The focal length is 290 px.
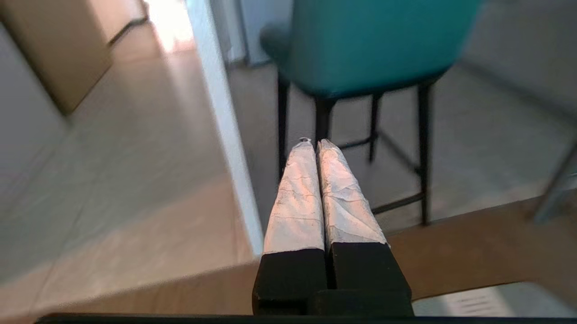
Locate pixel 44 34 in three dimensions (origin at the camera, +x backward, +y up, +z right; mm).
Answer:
(-1841, 840, -1566)

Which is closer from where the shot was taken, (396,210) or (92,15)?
(396,210)

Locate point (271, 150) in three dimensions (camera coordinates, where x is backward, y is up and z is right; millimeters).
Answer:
(-1424, 72, -89)

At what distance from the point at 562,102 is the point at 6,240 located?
8.213ft

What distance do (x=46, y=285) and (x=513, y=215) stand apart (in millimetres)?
1580

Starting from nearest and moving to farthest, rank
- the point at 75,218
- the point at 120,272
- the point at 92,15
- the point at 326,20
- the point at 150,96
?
the point at 326,20 → the point at 120,272 → the point at 75,218 → the point at 150,96 → the point at 92,15

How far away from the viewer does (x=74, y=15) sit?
2219 mm

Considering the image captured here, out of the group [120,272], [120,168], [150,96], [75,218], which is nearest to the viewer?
[120,272]

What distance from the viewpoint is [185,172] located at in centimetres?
134.3

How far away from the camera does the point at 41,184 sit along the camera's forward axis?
4.449 feet

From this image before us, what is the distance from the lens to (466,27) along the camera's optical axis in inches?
22.17

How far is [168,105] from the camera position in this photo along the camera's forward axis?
1.911 metres

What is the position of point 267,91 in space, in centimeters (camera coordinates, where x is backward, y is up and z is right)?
(-191.6, 48.7, -14.4)

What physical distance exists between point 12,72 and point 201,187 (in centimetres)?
113.4

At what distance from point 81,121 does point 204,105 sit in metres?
0.792

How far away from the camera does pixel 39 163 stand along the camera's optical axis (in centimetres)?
145.8

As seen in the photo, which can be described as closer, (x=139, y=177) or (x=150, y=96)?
(x=139, y=177)

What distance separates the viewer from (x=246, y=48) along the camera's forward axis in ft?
7.427

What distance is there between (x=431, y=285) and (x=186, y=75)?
86.48 inches

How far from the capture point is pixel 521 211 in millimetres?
1016

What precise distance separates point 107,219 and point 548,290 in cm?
147.3

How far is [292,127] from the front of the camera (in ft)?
5.234

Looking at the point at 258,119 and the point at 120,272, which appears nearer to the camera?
the point at 120,272
